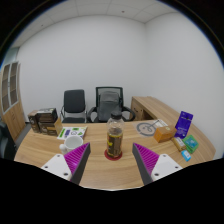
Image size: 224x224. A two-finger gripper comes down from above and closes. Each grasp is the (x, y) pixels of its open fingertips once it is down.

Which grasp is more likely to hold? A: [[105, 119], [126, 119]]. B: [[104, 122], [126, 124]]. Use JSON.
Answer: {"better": "A", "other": "slips"}

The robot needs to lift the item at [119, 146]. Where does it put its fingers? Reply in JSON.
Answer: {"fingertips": [[105, 120], [127, 119]]}

